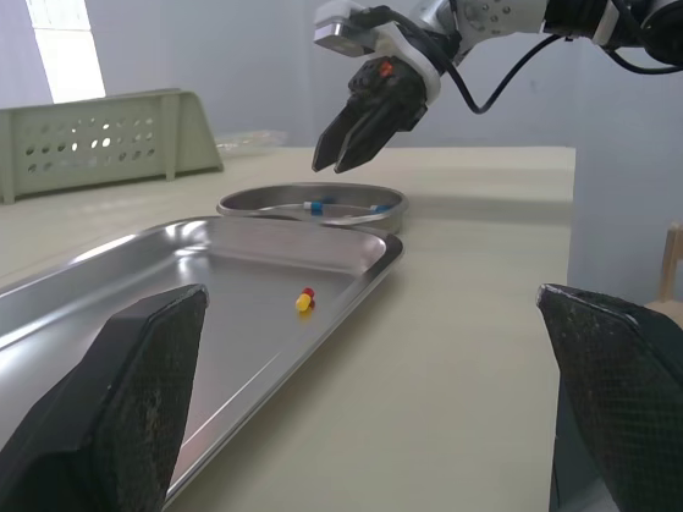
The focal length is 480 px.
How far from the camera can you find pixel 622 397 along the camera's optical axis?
2.95 inches

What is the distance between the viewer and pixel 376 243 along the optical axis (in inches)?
12.34

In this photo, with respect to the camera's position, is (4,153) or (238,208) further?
(4,153)

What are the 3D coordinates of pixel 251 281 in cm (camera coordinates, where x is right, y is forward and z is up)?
(-6.1, 32.2, -1.7)

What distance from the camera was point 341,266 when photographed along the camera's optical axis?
33.0 centimetres

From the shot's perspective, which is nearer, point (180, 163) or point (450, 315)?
point (450, 315)

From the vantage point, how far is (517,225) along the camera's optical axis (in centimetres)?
39.8

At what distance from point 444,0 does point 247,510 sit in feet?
1.296

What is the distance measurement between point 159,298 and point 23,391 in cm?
18.3

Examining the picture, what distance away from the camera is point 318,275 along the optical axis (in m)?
0.324

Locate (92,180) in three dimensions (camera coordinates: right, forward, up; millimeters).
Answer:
(-339, 641, 103)

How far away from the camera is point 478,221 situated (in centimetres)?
40.9

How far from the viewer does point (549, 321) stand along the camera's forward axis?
100 mm

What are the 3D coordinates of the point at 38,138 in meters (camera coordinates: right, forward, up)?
(-0.387, 0.599, 0.150)

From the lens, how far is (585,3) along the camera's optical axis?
35.4 cm

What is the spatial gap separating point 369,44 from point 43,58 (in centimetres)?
80.8

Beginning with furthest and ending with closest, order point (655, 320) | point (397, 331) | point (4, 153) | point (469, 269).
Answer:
point (4, 153) > point (469, 269) > point (397, 331) > point (655, 320)

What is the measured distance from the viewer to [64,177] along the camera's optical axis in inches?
24.64

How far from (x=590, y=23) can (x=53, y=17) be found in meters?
0.951

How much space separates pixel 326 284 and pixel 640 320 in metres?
0.242

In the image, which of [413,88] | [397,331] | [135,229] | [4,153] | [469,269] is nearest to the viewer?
[397,331]

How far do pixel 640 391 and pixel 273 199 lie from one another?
448 mm

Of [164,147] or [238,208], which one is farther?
[164,147]
